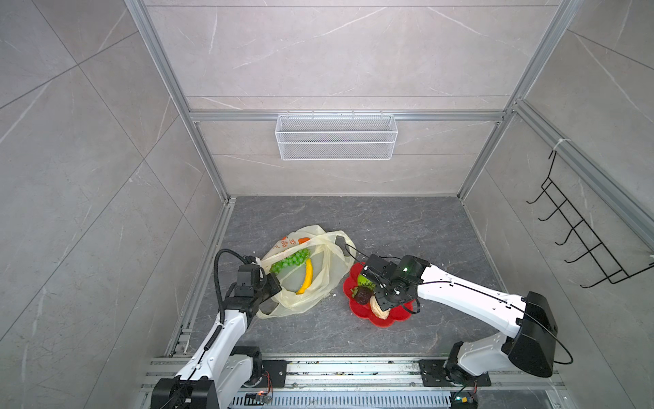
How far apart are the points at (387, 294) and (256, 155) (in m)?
0.798
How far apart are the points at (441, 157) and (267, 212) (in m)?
0.827
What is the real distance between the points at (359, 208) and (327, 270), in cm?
39.7
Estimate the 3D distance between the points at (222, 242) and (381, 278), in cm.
75.2
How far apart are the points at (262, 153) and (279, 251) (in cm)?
44.9
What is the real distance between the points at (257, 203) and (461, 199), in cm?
101.9
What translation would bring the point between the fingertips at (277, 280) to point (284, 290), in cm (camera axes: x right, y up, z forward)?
2.9, -3.2, -1.1
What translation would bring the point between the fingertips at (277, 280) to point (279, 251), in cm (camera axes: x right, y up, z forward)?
0.4, 9.8, 2.8
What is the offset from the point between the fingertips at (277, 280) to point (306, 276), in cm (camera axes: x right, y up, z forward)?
9.7, 0.2, 5.1
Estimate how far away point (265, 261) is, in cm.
88.8
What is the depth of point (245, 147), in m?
1.052
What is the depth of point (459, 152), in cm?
107.3
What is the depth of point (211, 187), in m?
1.164
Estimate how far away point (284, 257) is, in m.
0.910
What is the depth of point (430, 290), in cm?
50.8
